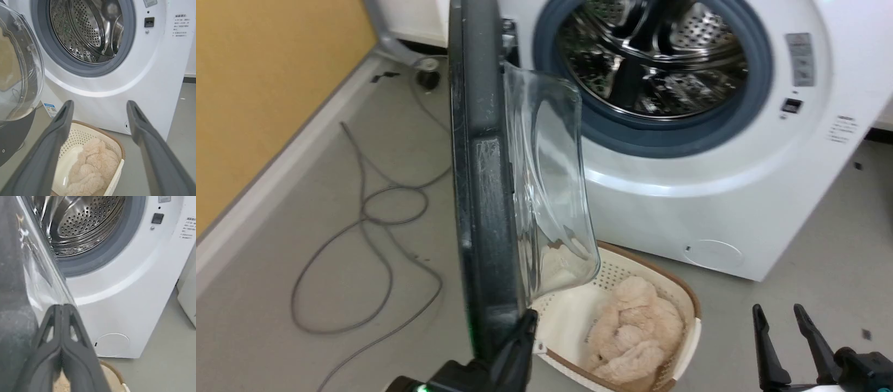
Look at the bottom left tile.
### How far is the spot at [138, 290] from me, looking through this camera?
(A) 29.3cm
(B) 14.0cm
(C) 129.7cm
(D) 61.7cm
D

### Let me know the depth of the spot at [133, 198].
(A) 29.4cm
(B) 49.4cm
B

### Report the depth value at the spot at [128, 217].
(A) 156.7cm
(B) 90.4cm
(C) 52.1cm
C

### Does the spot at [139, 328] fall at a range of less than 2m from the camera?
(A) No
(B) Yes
B

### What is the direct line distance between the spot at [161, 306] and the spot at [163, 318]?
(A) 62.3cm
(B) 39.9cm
B

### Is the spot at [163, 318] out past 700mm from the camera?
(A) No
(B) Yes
B

